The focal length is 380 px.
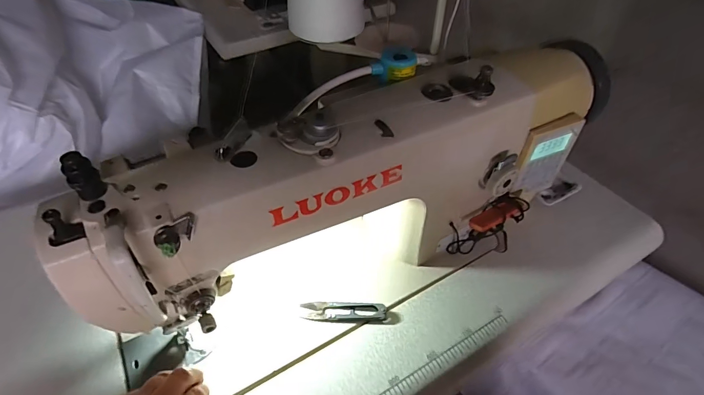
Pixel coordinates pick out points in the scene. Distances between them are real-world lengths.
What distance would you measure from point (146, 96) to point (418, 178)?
0.87 meters

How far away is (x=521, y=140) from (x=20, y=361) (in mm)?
602

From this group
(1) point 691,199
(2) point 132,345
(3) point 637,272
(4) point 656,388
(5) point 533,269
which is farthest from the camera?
(1) point 691,199

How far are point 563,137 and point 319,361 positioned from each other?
15.07 inches

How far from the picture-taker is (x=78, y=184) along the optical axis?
0.27 meters

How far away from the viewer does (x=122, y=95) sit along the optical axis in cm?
92.0

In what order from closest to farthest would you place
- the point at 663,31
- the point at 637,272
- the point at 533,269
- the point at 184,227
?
the point at 184,227, the point at 533,269, the point at 637,272, the point at 663,31

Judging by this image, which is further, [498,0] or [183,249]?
[498,0]

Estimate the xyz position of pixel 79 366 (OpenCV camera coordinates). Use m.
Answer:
(-0.290, 0.180, 0.408)

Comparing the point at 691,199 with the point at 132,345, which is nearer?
the point at 132,345

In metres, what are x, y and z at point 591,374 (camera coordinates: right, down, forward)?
(0.380, 0.281, 0.608)

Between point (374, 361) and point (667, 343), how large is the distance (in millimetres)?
560

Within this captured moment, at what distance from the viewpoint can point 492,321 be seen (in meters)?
0.45

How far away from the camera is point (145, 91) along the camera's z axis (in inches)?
38.12

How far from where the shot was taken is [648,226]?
553 millimetres

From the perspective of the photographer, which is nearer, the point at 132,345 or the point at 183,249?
the point at 183,249

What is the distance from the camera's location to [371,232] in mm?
522

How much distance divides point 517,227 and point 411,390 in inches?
10.79

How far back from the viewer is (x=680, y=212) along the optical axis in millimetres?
910

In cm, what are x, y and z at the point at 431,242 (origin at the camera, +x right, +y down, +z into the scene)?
(9.9, 5.6, 47.8)

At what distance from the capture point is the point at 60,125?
0.74 m

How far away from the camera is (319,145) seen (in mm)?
322

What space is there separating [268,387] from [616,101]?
954 mm
